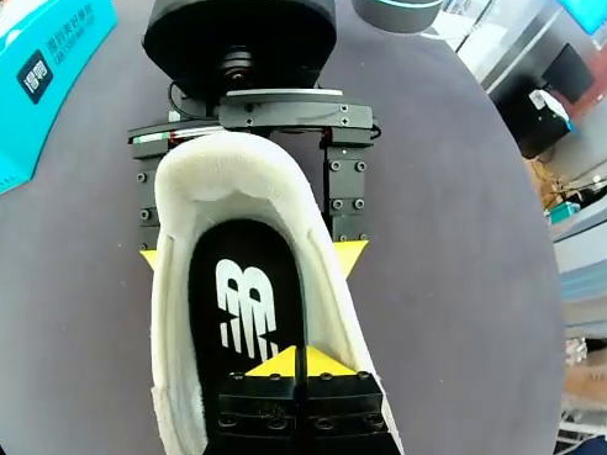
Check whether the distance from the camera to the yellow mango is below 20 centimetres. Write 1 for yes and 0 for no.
Can't see any yellow mango.
Find the distance between the insole and the camera. A rough figure will do. Don't use digits.
Twelve centimetres.
